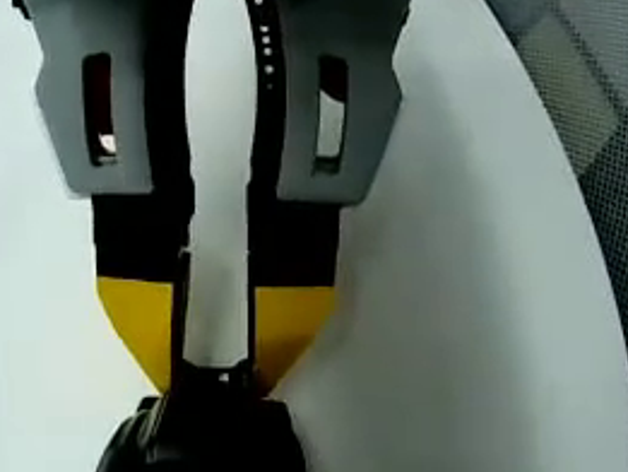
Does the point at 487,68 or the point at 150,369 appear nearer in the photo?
the point at 150,369

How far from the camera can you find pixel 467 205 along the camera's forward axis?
220 mm

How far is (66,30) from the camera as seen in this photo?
0.334 feet

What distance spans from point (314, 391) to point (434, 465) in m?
0.052

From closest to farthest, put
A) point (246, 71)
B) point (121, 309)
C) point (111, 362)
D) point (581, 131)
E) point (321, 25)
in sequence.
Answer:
point (321, 25)
point (121, 309)
point (111, 362)
point (246, 71)
point (581, 131)

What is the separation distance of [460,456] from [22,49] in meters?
0.282

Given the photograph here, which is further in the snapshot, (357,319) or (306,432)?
(357,319)

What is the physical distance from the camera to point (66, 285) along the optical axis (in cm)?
17.2

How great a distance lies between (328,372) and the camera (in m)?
0.174

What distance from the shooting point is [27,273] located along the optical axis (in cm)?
17.2

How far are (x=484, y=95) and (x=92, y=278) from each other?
0.705ft

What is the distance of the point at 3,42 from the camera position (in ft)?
0.760

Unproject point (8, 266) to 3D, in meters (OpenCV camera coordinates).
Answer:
(-0.117, 0.010, 0.172)

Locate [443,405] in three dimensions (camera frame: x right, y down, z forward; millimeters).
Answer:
(49, 60, 176)

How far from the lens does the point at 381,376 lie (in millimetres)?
177

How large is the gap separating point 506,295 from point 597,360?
0.054 metres

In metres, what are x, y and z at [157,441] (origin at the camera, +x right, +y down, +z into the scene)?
(-0.029, 0.039, 0.088)

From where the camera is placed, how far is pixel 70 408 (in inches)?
5.97

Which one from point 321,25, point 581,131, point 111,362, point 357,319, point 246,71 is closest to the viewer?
point 321,25

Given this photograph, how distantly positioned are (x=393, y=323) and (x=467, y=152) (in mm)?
97

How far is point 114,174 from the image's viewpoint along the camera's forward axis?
11.7cm

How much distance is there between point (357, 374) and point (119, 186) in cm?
10.5

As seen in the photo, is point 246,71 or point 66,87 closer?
point 66,87
